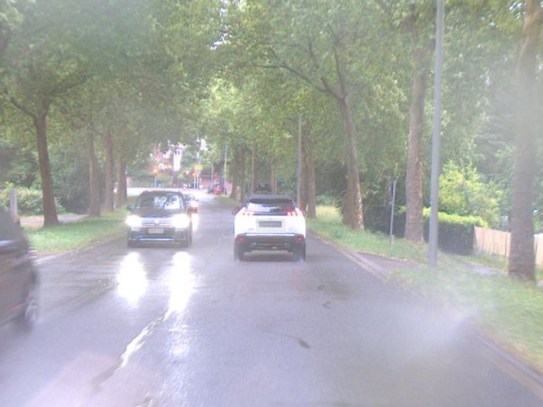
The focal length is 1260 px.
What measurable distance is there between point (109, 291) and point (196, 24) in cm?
3121

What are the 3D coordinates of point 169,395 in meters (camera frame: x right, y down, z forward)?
(-0.78, 1.41, 9.75)

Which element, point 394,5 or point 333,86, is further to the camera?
point 333,86

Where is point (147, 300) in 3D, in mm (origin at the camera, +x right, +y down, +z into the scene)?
(-1832, 1370, 18764)

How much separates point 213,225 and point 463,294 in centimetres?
1273

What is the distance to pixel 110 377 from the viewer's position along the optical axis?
10454 mm

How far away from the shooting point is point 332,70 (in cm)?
5237

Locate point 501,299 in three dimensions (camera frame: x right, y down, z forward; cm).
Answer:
(318, 126, 1729)

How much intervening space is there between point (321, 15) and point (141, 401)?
3245cm

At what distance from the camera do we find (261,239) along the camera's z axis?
29707 millimetres

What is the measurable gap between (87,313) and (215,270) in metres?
9.79

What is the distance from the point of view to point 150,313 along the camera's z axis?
17184mm

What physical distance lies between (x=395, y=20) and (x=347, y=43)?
7.41 metres

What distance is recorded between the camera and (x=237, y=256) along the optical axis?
2994 centimetres

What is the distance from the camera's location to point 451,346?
13.1 meters

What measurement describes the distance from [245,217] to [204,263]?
153 centimetres

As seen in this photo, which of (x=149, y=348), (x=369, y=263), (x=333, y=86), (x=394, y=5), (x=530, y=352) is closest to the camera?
(x=530, y=352)

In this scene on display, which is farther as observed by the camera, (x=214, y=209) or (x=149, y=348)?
(x=214, y=209)

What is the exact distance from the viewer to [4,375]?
35.8ft

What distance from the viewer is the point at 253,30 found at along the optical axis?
1945 inches

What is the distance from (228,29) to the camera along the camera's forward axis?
4980 centimetres

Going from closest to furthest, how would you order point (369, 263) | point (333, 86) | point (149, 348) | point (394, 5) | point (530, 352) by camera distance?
point (530, 352) → point (149, 348) → point (369, 263) → point (394, 5) → point (333, 86)
